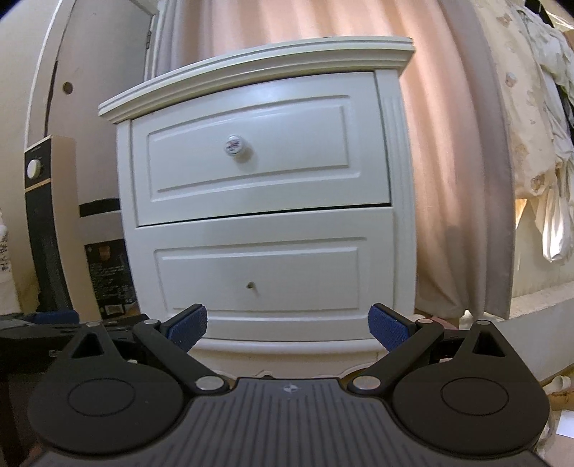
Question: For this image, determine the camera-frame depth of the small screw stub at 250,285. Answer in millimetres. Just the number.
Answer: 385

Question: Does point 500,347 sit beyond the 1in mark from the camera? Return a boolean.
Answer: True

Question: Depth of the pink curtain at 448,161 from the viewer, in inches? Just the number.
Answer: 29.5

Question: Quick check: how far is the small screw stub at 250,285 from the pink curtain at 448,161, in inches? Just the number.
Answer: 30.4

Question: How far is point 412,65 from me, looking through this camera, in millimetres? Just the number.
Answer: 704

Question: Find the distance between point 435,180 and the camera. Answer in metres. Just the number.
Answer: 0.760

